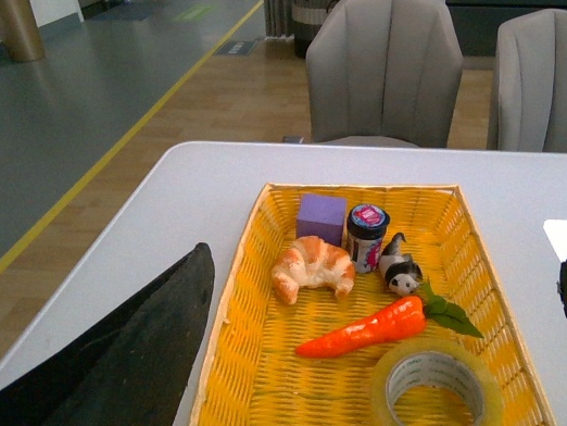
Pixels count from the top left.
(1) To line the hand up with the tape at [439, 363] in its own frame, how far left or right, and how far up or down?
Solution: Right 8.0 centimetres and down 28.5 centimetres.
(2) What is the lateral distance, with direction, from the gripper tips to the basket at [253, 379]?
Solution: Left 9.5 centimetres.
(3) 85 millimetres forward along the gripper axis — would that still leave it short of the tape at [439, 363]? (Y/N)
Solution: Y.
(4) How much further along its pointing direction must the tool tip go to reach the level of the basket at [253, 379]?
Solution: 18.2 centimetres.
